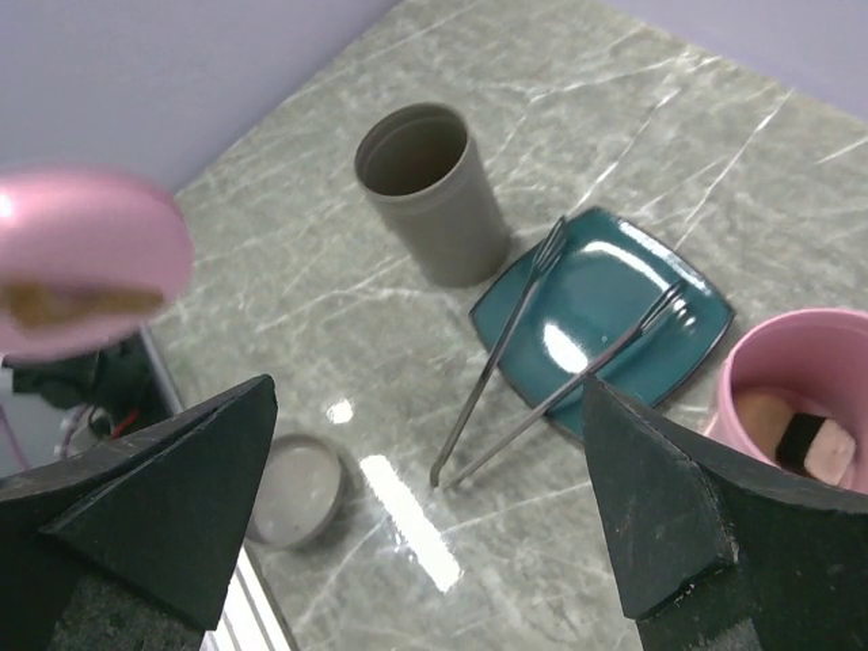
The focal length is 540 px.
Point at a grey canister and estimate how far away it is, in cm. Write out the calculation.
Position in the image: (421, 172)
Edges: (392, 113), (477, 282)
Apparent span = √((477 − 392)² + (282 − 113)²) = 189 px
True span ≈ 18.0 cm
Distance = focal length × true span ÷ apparent span = 540 × 18.0 ÷ 189 = 51.4 cm
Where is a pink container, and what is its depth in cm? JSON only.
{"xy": [806, 356], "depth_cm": 34.1}
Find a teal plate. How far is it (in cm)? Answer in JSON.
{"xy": [613, 270], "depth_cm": 49.3}
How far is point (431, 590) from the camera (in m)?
0.448
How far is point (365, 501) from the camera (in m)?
0.498
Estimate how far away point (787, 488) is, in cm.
7.3
